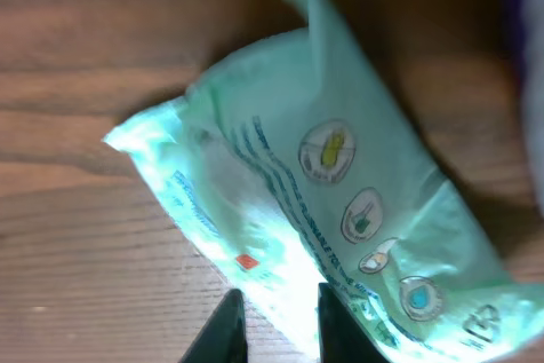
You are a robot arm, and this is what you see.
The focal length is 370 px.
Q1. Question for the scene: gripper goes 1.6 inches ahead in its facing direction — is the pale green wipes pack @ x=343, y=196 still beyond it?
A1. No.

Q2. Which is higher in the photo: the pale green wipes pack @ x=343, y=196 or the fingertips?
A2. The pale green wipes pack @ x=343, y=196.

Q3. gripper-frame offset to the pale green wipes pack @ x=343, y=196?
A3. Right: 0.8 inches / up: 1.0 inches / forward: 0.7 inches.

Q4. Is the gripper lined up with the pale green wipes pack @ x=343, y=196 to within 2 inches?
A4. Yes.

